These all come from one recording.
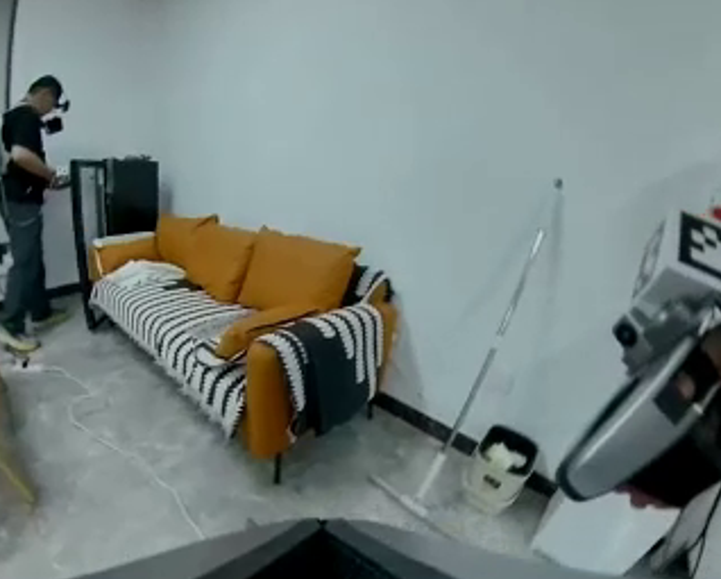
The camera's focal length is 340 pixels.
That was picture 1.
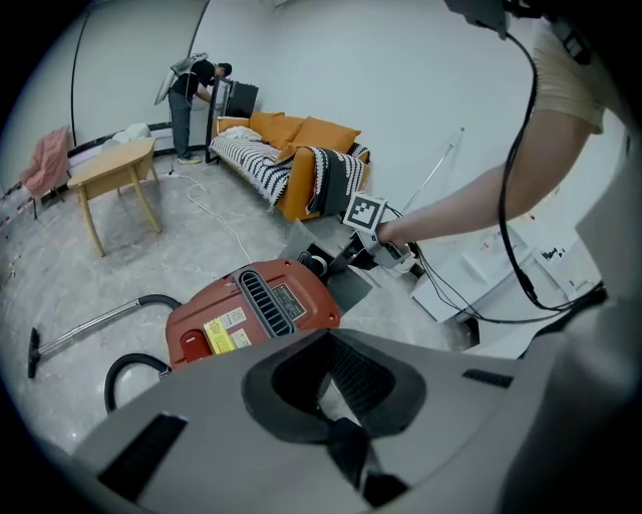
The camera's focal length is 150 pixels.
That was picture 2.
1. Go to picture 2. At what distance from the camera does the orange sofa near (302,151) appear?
About 0.61 metres
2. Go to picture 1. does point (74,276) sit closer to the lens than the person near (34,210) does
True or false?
False
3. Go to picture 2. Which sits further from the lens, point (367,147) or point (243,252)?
Point (367,147)
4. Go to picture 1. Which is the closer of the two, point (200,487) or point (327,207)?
Point (200,487)
